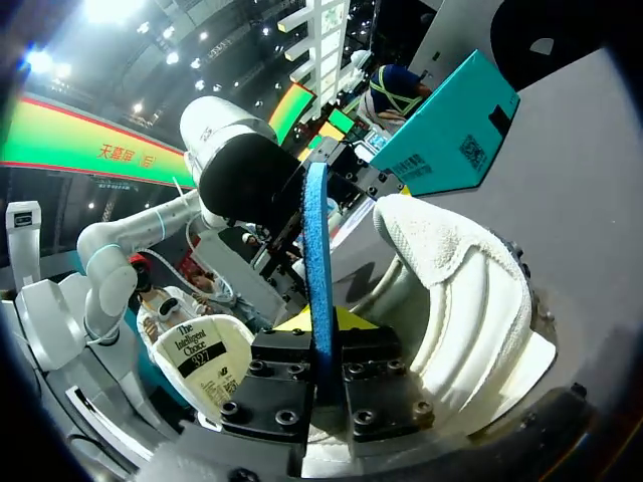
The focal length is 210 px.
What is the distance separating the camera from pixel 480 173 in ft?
0.82

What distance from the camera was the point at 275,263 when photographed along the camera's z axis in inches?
6.88

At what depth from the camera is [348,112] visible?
6655 mm

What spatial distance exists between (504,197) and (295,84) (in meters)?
7.42

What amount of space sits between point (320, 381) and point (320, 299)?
0.129ft

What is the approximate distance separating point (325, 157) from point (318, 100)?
8044 millimetres

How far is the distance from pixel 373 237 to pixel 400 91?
56.12 inches

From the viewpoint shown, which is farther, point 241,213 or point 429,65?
point 429,65

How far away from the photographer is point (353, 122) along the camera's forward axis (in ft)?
21.20

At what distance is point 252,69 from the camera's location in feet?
15.00

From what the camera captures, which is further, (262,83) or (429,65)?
(262,83)

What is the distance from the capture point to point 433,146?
275mm

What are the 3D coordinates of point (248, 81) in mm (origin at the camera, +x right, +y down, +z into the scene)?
(-2297, -4410, 4852)

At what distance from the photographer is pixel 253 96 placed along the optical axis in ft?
17.84

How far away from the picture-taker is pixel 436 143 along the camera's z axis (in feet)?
0.86

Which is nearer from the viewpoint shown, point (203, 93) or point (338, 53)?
point (203, 93)

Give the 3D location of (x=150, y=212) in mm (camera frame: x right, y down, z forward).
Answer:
(-487, -52, 438)

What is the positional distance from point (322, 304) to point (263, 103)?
7.38 metres

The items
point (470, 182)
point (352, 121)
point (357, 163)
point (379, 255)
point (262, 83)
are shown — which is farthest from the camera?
point (352, 121)

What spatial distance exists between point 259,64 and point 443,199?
673.8cm

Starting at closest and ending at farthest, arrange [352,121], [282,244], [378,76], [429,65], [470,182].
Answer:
[282,244]
[470,182]
[378,76]
[429,65]
[352,121]

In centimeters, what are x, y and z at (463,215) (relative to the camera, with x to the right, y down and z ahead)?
(18.9, -2.1, 24.9)

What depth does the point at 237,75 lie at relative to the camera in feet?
14.56
